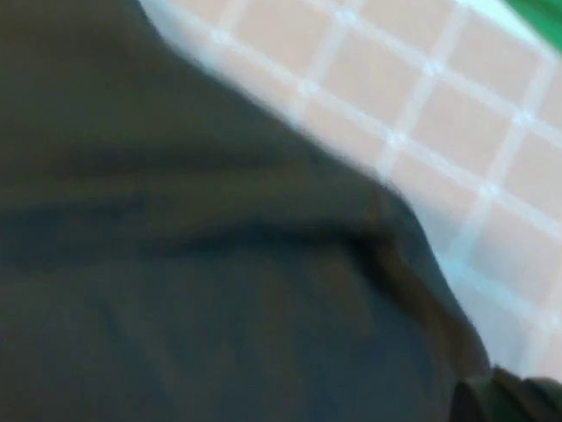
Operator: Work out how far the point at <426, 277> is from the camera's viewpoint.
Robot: ~13.5 in
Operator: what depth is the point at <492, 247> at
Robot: ~14.2 in
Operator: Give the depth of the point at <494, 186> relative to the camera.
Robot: ~14.4 in
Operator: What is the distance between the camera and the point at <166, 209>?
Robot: ~13.3 in
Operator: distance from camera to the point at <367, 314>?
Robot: ~13.3 in
